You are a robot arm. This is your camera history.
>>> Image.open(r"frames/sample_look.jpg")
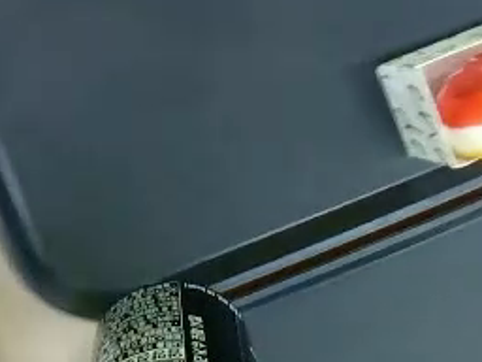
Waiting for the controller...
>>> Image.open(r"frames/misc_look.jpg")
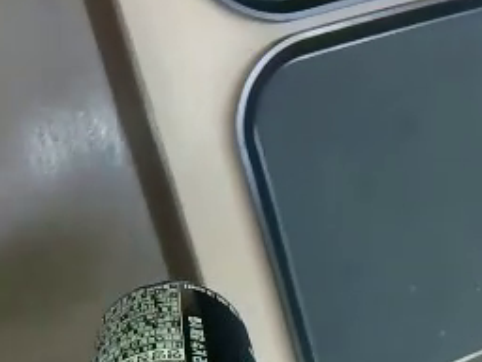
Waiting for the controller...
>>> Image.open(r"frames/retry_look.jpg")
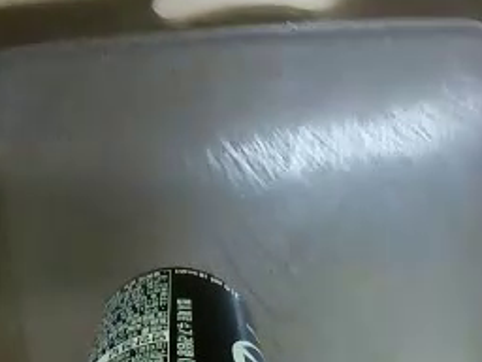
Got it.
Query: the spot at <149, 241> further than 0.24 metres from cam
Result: yes
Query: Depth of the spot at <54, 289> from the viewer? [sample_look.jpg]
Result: Looks like 0.34 metres.
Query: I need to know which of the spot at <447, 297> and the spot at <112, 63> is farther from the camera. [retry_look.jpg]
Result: Looks like the spot at <447, 297>.
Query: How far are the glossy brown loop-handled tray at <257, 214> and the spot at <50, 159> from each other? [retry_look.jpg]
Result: About 0.10 metres, straight-line.
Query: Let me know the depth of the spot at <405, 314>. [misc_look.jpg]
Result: 0.46 metres, roughly.
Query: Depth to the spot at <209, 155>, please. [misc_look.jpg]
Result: Depth: 0.42 metres.
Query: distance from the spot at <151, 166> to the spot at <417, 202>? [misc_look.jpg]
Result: About 0.18 metres apart.
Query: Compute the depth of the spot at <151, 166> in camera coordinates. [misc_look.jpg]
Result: About 0.40 metres.
